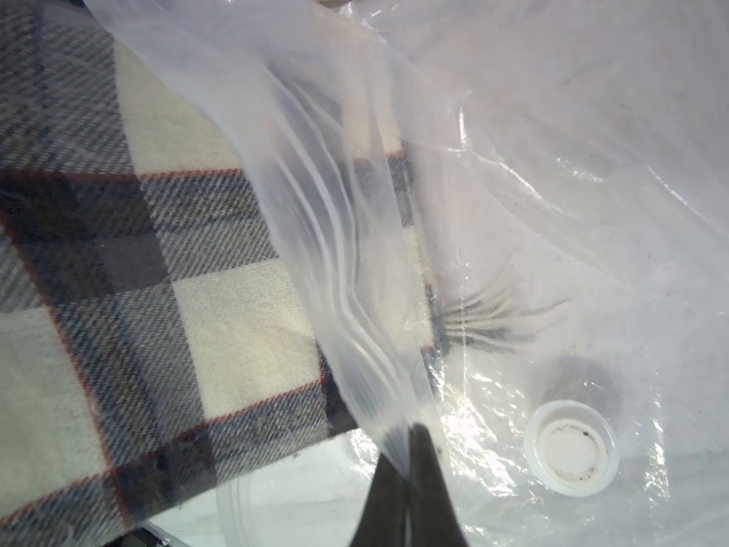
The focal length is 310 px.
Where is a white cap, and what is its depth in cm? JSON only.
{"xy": [570, 446], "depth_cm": 21.3}
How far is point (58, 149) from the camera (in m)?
0.12
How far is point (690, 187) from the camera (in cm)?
19.1
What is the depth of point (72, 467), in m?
0.11
